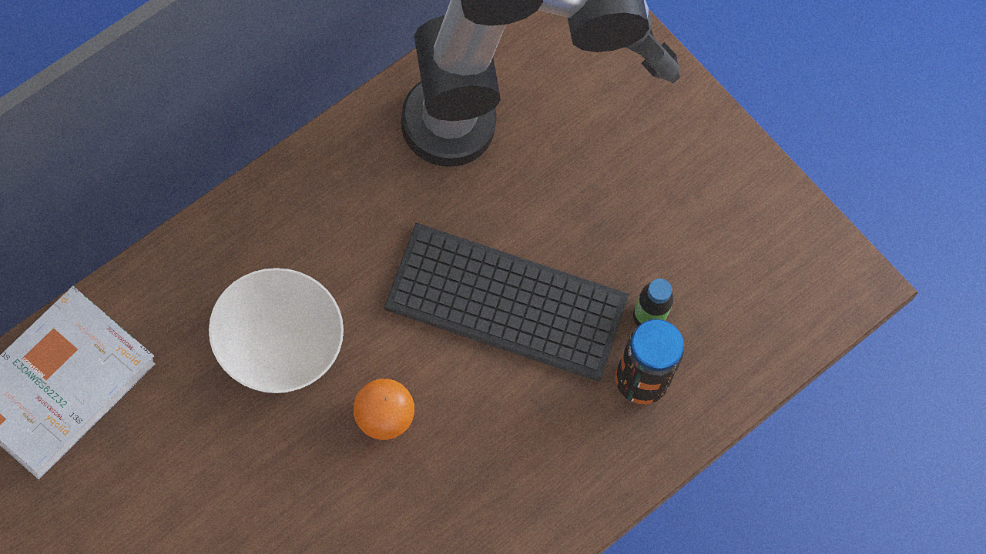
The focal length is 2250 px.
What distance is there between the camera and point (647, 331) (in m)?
2.85

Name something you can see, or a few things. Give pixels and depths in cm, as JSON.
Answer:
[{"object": "jar", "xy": [649, 362], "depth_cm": 282.9}, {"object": "bottle", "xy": [654, 302], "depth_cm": 292.1}]

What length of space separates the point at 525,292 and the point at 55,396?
2.055 feet

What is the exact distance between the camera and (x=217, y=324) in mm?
2897

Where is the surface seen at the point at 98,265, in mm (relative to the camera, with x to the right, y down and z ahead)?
(-594, -17, 3379)

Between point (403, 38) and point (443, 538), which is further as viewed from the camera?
point (403, 38)

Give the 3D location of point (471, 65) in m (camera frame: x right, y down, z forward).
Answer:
(-0.027, -0.268, 2.851)

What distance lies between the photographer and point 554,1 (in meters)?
2.72

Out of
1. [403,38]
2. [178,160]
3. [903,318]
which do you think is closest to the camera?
[178,160]

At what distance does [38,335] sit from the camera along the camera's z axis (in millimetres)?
2879

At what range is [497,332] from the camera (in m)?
2.95

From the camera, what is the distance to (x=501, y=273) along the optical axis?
2987 millimetres

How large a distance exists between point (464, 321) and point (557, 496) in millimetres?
263

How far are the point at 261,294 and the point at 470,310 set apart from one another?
0.901 feet

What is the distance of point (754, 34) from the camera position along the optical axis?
418.2 centimetres

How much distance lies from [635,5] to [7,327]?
1141 millimetres

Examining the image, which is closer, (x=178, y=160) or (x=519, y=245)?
(x=519, y=245)

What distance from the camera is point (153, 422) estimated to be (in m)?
2.88
